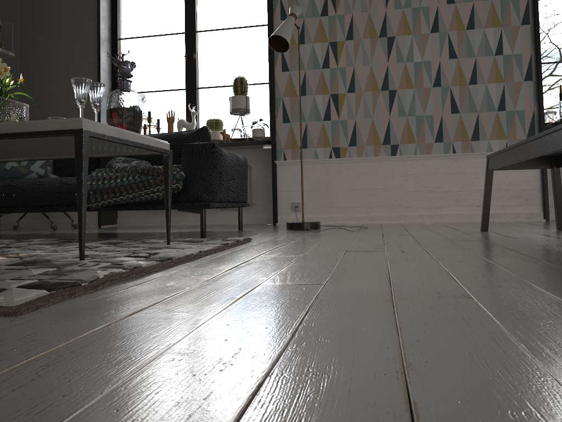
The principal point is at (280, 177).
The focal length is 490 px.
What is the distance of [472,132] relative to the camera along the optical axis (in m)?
4.21

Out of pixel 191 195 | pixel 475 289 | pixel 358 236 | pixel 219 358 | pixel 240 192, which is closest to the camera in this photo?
pixel 219 358

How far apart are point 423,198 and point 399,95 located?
37.0 inches

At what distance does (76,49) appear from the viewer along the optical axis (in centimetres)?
502

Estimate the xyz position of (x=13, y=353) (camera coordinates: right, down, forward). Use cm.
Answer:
(-36, 24, 66)

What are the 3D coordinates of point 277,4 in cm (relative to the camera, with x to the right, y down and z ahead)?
(-3, -164, 461)

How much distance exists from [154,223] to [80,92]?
3175 mm

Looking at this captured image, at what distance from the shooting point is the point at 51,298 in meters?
1.00

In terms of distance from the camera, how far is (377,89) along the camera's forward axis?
14.4 feet

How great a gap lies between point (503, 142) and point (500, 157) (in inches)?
68.9

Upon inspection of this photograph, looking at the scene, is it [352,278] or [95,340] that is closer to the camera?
[95,340]

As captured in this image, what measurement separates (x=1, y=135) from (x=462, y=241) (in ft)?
6.51

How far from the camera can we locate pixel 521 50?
4.17m

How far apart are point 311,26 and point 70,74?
2527 millimetres

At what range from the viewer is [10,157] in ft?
8.00

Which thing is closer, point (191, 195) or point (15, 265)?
point (15, 265)

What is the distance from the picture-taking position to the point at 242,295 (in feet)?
3.46

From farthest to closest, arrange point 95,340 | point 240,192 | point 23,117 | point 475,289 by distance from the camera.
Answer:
point 240,192
point 23,117
point 475,289
point 95,340

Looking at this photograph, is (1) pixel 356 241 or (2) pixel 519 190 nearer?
(1) pixel 356 241

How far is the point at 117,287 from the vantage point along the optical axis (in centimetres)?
120

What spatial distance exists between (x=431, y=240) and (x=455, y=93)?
91.8 inches

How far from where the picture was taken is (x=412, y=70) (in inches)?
171

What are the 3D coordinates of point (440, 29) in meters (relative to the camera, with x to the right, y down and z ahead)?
(1.42, -1.31, 4.31)
